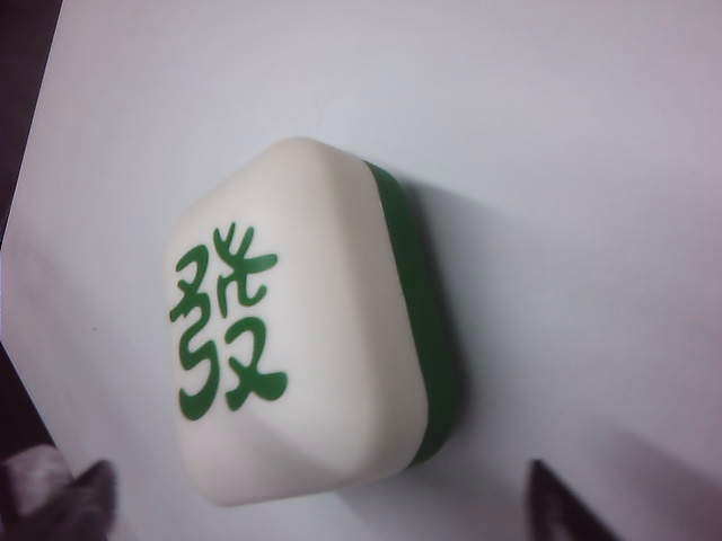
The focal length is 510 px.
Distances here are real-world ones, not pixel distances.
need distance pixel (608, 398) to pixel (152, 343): 24.1 cm
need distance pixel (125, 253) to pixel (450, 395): 24.6 cm
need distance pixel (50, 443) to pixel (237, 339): 31.0 cm
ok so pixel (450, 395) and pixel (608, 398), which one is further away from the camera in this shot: pixel (450, 395)
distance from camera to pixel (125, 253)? 32.5 cm
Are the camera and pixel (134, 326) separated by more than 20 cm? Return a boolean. true
